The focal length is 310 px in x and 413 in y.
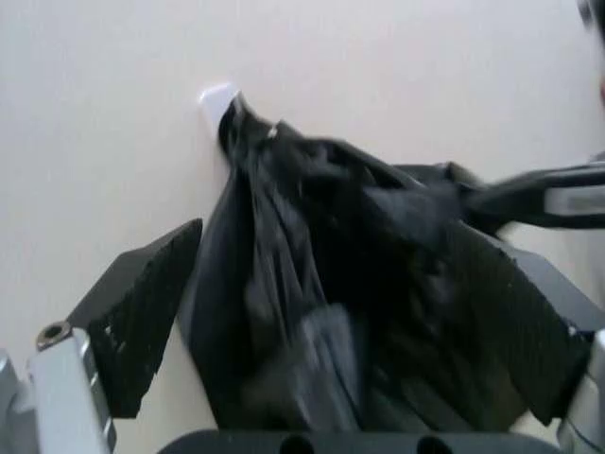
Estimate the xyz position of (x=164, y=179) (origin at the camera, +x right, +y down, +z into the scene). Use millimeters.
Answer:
(-153, -42, 343)

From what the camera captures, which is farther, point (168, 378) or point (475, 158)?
point (475, 158)

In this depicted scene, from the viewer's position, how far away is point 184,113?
0.365 metres

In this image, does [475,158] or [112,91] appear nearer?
[112,91]

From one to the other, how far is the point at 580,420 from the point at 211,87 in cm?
40.0

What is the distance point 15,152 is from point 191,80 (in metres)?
0.181

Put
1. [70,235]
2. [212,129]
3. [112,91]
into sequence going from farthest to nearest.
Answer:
[212,129] > [112,91] > [70,235]

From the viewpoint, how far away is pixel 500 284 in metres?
0.095

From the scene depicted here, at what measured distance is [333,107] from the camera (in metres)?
0.493

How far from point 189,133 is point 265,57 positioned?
5.81 inches

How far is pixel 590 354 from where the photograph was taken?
71 mm

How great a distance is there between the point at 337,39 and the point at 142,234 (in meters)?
0.385

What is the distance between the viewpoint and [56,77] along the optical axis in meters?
0.301

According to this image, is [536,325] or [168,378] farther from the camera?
[168,378]

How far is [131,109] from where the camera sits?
335mm

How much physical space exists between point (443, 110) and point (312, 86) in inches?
11.16

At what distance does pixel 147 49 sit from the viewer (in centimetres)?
35.2

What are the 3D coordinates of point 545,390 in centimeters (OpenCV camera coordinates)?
(6.5, 3.2, 8.0)

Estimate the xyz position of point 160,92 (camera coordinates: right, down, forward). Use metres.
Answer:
(-0.164, -0.119, 0.353)

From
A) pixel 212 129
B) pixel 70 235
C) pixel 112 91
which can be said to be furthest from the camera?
pixel 212 129

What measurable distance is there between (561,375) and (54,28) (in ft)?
1.409

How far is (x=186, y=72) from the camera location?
1.224 feet

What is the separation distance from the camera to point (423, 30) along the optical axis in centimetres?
57.9
